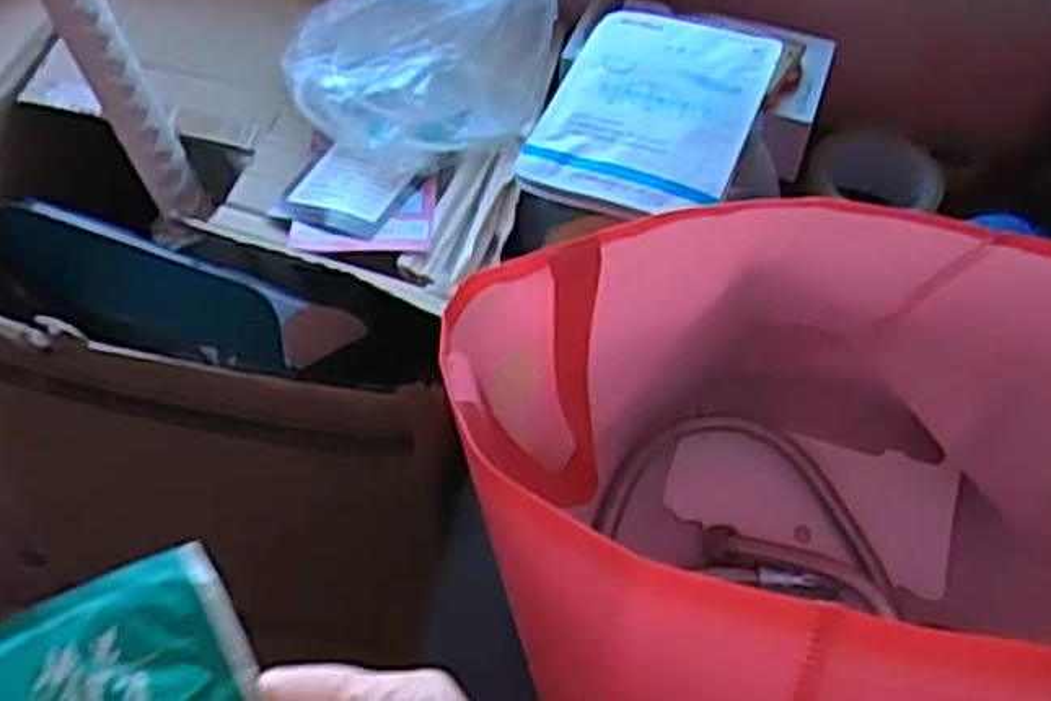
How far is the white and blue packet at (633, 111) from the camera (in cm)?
66.0
